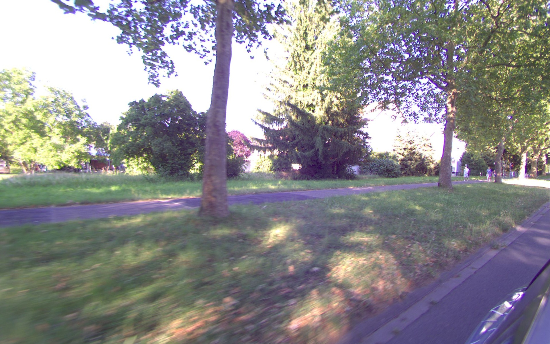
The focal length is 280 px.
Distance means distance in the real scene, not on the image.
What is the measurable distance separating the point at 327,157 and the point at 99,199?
21457 millimetres

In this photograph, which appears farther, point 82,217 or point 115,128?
point 115,128

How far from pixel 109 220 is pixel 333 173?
27.9 meters

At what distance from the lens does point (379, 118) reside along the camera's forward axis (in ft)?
174

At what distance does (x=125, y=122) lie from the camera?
21.8m

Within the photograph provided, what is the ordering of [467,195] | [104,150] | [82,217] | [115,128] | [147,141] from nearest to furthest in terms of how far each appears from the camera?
1. [82,217]
2. [467,195]
3. [147,141]
4. [115,128]
5. [104,150]

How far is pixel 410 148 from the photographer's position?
50044mm

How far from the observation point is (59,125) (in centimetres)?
3520

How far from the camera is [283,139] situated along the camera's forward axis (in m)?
29.7

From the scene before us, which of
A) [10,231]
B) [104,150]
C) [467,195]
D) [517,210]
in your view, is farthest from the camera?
[104,150]

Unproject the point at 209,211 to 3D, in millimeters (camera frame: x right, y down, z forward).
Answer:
(-1320, 881, 6063)

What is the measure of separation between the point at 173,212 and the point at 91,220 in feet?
5.41

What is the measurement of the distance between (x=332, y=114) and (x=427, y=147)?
33.4m

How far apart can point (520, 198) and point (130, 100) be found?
23955mm

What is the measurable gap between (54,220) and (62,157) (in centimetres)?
3391

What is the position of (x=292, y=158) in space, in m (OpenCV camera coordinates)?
(2.18, -0.97, 29.81)

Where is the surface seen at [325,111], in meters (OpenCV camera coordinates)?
(5.48, -5.50, 28.58)

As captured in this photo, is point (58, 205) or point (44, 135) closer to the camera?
point (58, 205)

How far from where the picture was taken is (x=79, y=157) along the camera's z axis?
3612 centimetres

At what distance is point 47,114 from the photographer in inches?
1346

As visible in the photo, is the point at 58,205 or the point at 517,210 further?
the point at 517,210

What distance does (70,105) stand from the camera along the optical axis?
3596 centimetres

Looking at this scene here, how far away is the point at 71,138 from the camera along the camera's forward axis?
38.1 m
